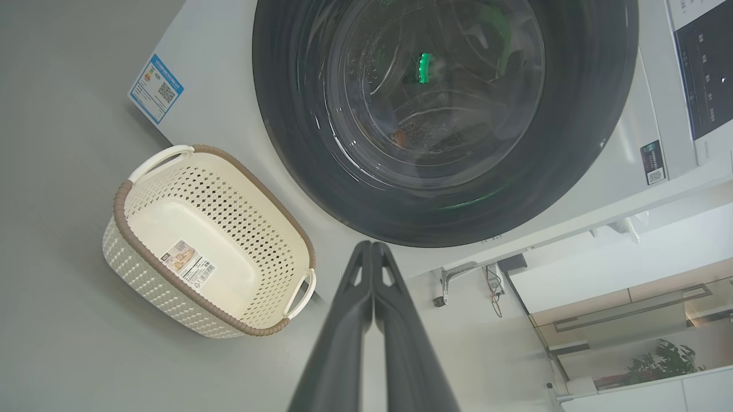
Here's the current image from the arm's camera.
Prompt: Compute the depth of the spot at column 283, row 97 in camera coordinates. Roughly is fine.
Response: About 15 inches.

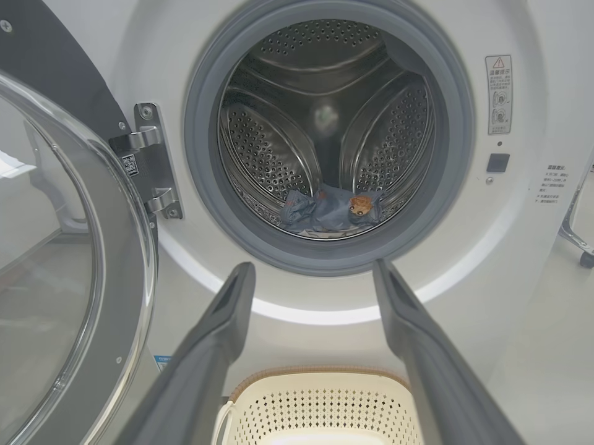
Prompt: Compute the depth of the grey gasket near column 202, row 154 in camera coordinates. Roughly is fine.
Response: About 13 inches.

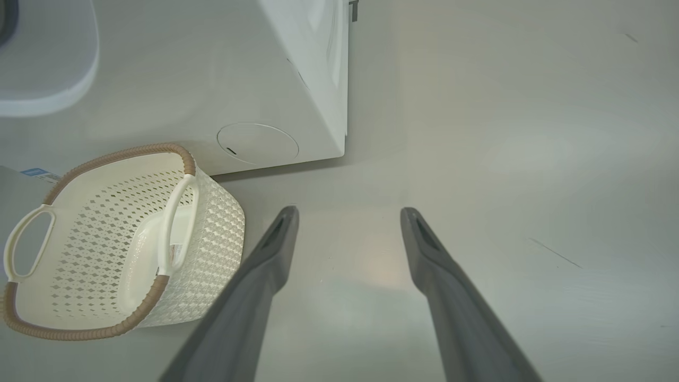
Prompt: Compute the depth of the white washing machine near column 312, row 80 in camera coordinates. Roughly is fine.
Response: About 11 inches.

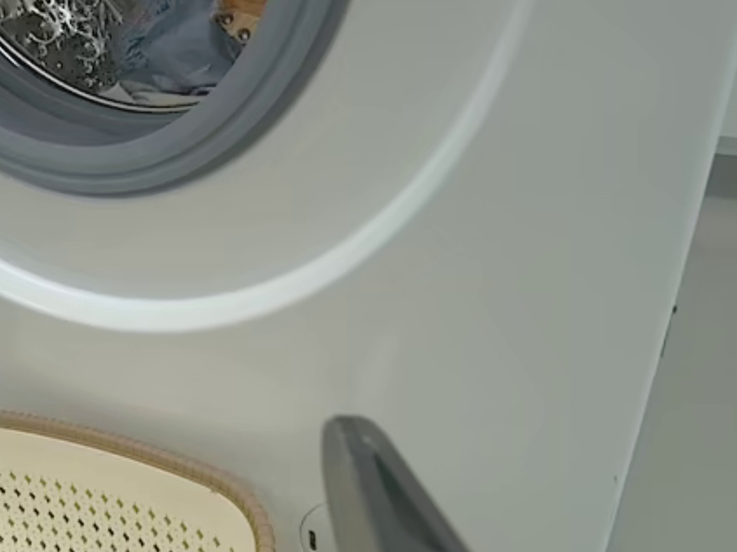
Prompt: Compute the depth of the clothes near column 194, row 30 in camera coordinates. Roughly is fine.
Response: About 19 inches.

